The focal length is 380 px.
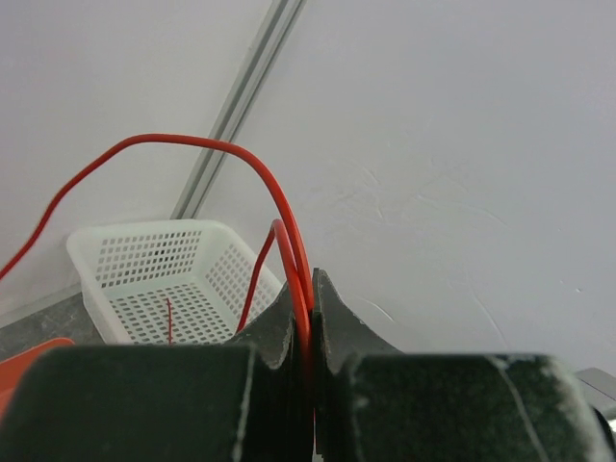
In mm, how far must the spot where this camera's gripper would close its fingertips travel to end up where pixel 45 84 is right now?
316

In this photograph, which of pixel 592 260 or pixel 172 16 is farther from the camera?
pixel 592 260

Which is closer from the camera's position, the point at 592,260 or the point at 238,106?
the point at 592,260

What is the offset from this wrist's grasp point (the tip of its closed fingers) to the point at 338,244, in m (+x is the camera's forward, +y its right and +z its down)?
(0.433, 0.040, 0.001)

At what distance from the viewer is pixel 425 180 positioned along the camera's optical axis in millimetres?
512

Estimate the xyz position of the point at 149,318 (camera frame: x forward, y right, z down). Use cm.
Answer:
(53.7, -23.4, 12.2)

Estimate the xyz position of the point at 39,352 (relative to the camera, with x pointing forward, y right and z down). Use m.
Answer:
(0.377, -0.277, 0.122)

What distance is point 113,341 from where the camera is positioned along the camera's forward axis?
40.0 centimetres

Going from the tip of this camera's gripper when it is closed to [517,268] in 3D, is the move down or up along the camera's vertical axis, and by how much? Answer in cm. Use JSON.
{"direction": "down", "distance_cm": 2.9}

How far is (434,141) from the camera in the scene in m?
0.497

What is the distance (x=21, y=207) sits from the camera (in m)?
0.375

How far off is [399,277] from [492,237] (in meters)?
0.139

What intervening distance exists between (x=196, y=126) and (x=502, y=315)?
0.504m

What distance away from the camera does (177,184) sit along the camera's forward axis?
59.5 cm

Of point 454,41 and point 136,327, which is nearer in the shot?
point 454,41

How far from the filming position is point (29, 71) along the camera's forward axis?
29.9 centimetres

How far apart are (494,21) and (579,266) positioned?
31.8 cm

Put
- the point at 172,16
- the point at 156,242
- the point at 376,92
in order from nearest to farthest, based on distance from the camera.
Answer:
the point at 172,16 < the point at 376,92 < the point at 156,242

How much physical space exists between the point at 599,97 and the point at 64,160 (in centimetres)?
58.6

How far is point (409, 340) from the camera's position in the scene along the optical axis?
1.893 ft

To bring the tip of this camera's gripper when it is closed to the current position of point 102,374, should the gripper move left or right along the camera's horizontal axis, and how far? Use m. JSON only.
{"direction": "left", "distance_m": 0.017}

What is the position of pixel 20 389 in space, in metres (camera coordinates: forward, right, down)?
(0.032, -0.025, 0.014)

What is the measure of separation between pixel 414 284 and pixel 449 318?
0.230ft

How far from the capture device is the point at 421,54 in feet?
1.565

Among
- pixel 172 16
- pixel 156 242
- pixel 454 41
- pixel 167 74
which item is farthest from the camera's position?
pixel 156 242

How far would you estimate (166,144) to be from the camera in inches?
19.97

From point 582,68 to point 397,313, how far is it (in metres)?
0.387
